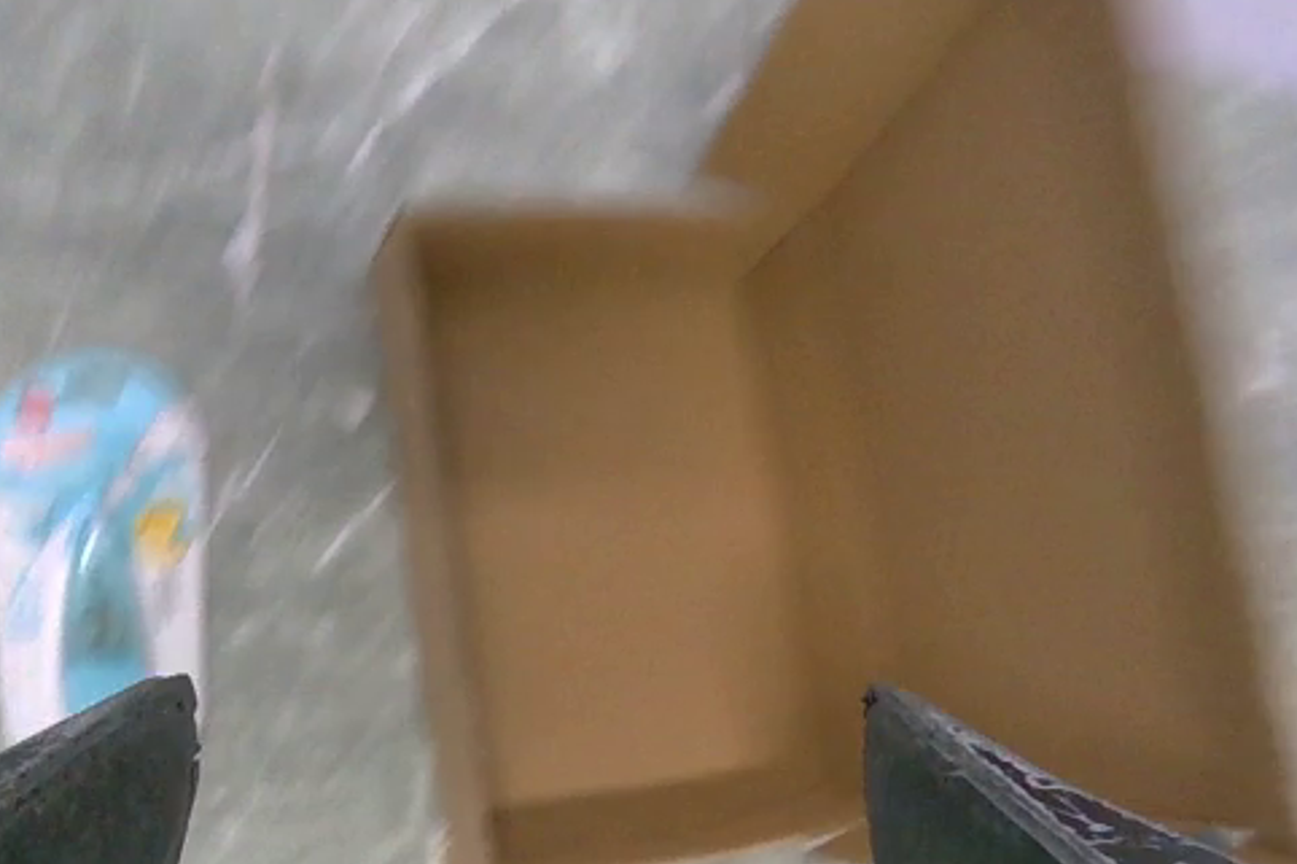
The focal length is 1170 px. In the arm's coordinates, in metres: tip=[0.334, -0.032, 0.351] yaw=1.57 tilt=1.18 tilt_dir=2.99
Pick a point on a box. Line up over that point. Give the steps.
Box: at (800, 413)
Going straight down, the gripper lands at: (254, 822)
Gap right in the image ≈ 0.212 m
Gap up in the image ≈ 0.178 m
Image right, in the arm's axes = (cos(yaw), sin(yaw)) = (cos(1.57), sin(1.57)) = (0.001, 1.000)
Image up, in the arm's axes = (-sin(yaw), cos(yaw)) = (-1.000, 0.001)
Move = gap right × image right + gap up × image up = 0.212 × (0.001, 1.000) + 0.178 × (-1.000, 0.001) = (-0.178, 0.212) m
Target = tip + move = (0.334, -0.032) + (-0.178, 0.212) = (0.156, 0.180) m
Length of the move = √((-0.178)² + 0.212²) = 0.277 m
Already lined up (within 0.02 m)? 0.277 ≥ 0.02, so no
